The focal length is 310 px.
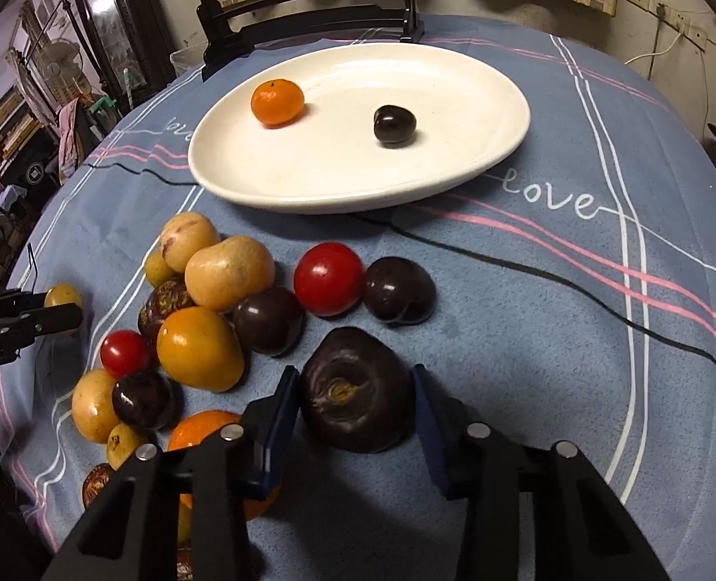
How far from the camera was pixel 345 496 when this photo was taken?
10.0 centimetres

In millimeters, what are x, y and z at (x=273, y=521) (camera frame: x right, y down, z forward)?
(-35, 96, 97)

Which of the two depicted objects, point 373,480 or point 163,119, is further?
point 163,119

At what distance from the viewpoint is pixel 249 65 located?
35.5 centimetres

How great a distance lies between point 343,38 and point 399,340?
48.8 cm

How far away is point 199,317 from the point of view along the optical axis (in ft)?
0.389

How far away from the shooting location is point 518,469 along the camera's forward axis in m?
0.062

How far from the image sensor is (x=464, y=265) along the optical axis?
141 mm

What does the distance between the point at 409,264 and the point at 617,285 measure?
0.383 ft

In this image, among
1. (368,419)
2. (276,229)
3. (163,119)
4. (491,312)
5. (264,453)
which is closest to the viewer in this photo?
(264,453)

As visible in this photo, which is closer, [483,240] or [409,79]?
[483,240]

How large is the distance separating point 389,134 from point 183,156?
21.0 centimetres

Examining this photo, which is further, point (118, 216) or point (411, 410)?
point (118, 216)

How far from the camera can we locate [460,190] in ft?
0.538

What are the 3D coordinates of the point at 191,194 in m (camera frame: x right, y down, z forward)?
(-0.135, -0.078, 0.213)

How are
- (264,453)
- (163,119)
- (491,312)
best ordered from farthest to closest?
(163,119)
(491,312)
(264,453)

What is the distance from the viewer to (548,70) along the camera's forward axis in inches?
9.06

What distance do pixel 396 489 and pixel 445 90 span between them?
0.280 m

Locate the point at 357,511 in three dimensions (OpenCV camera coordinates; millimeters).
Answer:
(0, 86, 96)

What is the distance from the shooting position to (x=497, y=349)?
0.119m

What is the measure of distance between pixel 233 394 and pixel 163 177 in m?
0.229

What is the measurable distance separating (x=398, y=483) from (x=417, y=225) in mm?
124

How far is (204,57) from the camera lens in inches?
14.27
